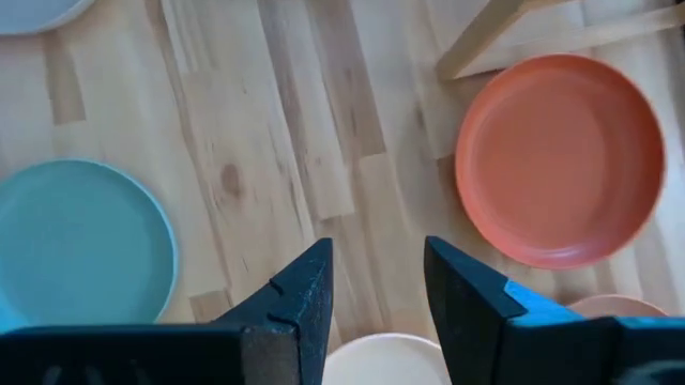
Input: Without touching the camera, which way should the terracotta red plate near (560, 145) be moved sideways so that it's centred horizontally in the frame?
Output: left
Input: To place the teal plate near (89, 258) at the terracotta red plate near (560, 145), which direction across the image would it travel, left or right?
Output: right
Input: To reach the teal plate near (89, 258), does the gripper need to move down or up in the image?
Output: down
Input: With the teal plate near (89, 258) as the fixed target, is the terracotta red plate near (560, 145) moved down or up in the image?
Output: down
